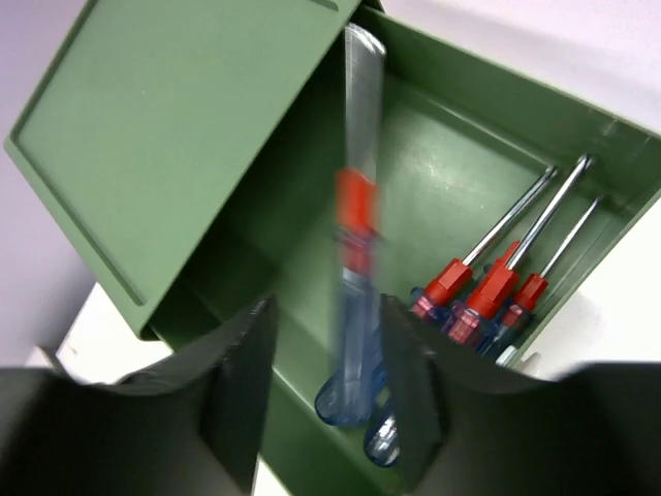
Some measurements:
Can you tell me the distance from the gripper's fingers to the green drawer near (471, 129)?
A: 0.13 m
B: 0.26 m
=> A: 0.13 m
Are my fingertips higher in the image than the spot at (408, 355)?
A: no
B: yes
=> B: yes
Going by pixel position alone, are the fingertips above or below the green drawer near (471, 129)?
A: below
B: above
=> A: below
